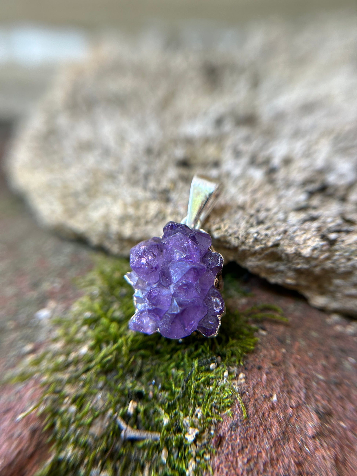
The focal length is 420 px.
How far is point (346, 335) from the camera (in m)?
0.079
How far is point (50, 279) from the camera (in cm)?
9.5
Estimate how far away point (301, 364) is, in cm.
7.2
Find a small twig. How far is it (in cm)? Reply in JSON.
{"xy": [135, 433], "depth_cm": 6.5}
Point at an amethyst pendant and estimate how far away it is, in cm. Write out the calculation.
Location: (179, 274)
Endpoints: (166, 336), (199, 177)
Apparent size = √((199 − 166)² + (336 − 177)²) = 162 px
Physical size ≈ 2.7 cm
Distance = focal length × physical size ÷ apparent size = 420 × 2.7 ÷ 162 = 7.0 cm
